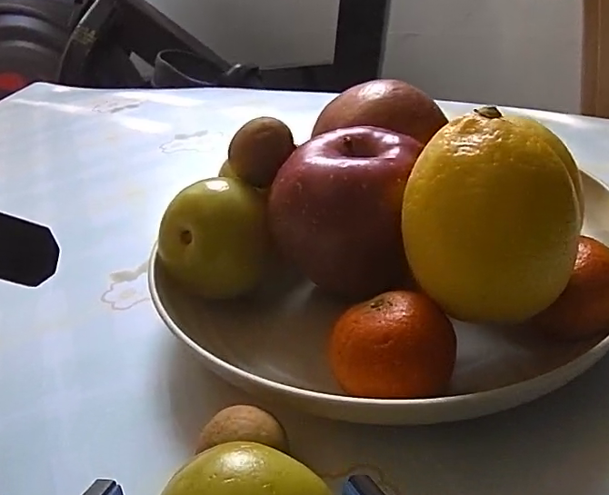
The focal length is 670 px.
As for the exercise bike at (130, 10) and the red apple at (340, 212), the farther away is the exercise bike.
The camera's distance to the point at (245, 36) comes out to 46.9 inches.
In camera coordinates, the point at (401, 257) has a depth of 9.0 inches.
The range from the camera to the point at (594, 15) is 16.9 inches.
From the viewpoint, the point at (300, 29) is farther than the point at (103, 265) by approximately 32.7 inches.
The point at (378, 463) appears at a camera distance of 7.9 inches.
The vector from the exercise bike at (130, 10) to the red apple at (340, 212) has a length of 32.1 inches.
